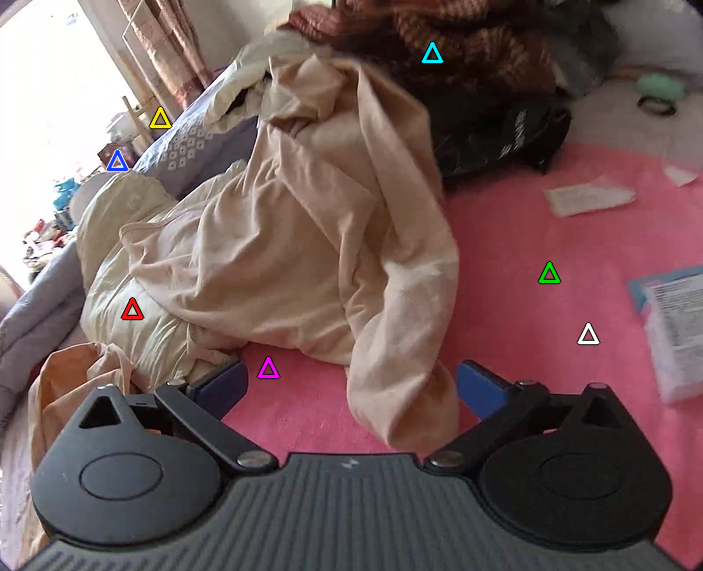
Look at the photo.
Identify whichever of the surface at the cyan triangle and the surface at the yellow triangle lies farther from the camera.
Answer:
the surface at the yellow triangle
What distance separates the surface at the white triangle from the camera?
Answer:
approx. 15.1 centimetres
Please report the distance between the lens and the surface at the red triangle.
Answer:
approx. 30.2 centimetres
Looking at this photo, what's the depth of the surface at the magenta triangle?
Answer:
approx. 24.5 centimetres
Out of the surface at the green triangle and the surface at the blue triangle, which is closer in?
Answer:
the surface at the green triangle
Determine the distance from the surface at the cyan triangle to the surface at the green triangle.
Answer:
approx. 28.5 centimetres
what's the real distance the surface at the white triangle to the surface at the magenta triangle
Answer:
approx. 22.4 centimetres
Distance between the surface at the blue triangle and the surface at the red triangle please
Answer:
approx. 202.3 centimetres
